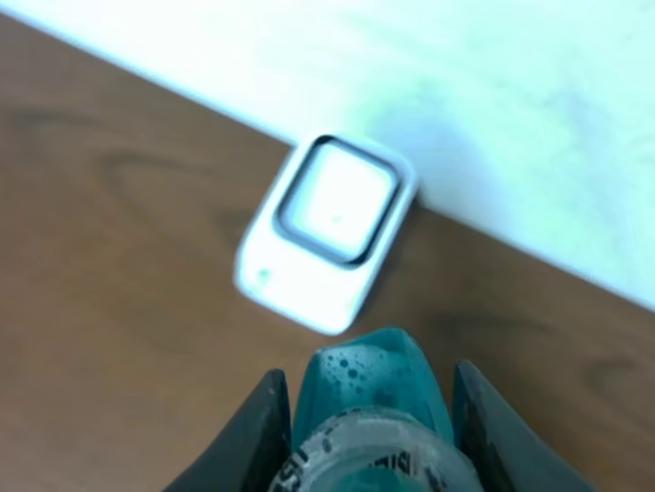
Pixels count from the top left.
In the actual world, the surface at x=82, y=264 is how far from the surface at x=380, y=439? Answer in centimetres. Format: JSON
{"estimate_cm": 33.7}

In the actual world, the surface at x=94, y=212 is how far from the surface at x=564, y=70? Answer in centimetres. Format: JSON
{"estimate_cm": 35.4}

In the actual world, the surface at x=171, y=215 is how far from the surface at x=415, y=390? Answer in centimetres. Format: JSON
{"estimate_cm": 32.9}

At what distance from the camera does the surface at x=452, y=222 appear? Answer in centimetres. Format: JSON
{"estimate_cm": 41.2}

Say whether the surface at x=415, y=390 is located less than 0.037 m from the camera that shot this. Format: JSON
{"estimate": false}

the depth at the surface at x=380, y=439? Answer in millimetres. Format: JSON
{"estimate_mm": 72}

